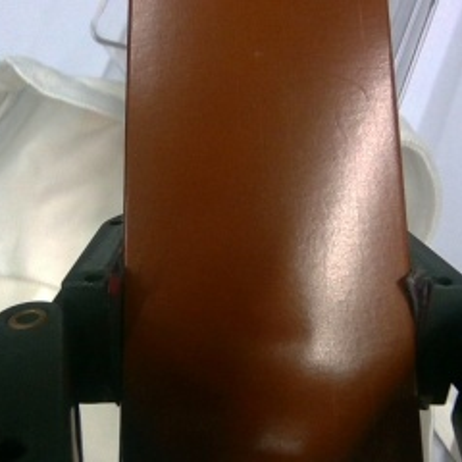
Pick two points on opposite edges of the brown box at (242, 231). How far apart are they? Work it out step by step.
Physical size ≈ 5.5 cm
Opposite edges: (128, 231), (405, 231)
Size in the image = 405 - 128 = 277 px
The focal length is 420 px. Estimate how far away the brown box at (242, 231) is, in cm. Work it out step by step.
Depth = focal length × physical size / size in the image = 420 × 5.5 / 277 = 8.3 cm
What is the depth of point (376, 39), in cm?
8.8
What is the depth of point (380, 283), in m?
0.080
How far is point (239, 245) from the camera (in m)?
0.082
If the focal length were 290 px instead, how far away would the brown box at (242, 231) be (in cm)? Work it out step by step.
Depth = focal length × physical size / size in the image = 290 × 5.5 / 277 = 5.8 cm
